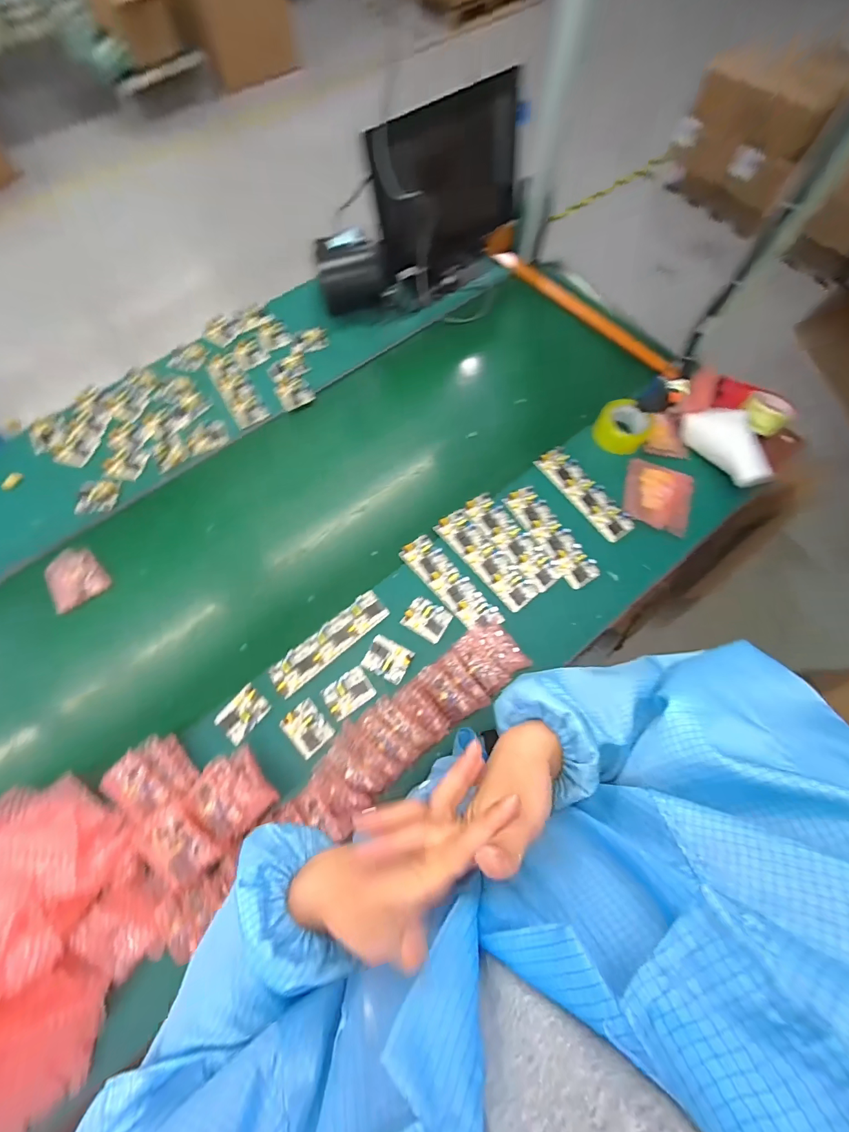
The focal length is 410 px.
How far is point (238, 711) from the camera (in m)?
0.73
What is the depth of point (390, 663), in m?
0.77
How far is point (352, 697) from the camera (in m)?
0.75
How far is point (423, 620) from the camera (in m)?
0.80
